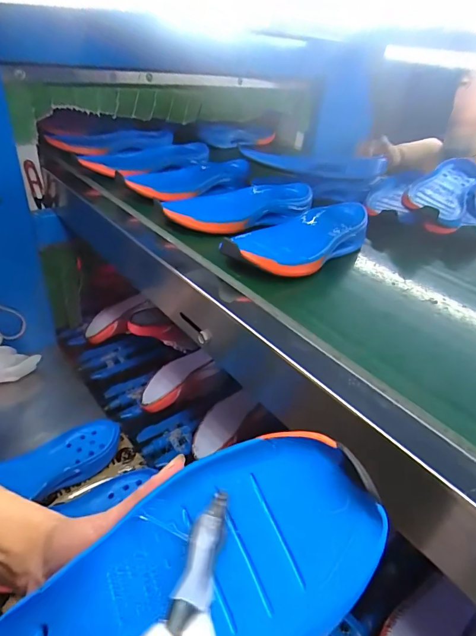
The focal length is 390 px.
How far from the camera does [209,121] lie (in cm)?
94.2

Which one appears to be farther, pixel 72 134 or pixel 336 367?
pixel 72 134

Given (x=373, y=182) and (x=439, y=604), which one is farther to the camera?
(x=373, y=182)

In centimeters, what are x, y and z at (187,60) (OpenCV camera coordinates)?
(-9.7, -49.1, 74.1)

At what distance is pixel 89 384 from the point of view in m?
0.855

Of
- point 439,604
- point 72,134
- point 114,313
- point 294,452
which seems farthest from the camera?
point 114,313

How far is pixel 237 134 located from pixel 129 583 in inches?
39.79

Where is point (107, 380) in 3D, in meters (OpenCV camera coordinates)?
(-0.293, 0.139, 0.873)

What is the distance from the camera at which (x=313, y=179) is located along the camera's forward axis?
720mm

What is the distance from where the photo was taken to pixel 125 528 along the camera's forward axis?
22.9 cm

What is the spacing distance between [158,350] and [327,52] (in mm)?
769

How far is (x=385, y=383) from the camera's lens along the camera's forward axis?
13.83 inches

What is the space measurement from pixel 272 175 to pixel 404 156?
304 mm

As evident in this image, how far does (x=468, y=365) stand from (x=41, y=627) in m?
0.380

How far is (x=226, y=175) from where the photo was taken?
0.707 metres

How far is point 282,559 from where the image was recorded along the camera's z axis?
19.7 cm

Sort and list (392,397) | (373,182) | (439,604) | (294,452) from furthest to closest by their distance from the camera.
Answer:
1. (373,182)
2. (439,604)
3. (392,397)
4. (294,452)

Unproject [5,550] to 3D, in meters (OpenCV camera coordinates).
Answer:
(-0.157, 0.157, 0.262)

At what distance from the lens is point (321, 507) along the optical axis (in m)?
0.198

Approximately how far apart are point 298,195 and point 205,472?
516mm

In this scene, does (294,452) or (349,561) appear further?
(294,452)

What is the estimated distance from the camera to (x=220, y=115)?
944 mm

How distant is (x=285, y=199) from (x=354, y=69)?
18.52 inches
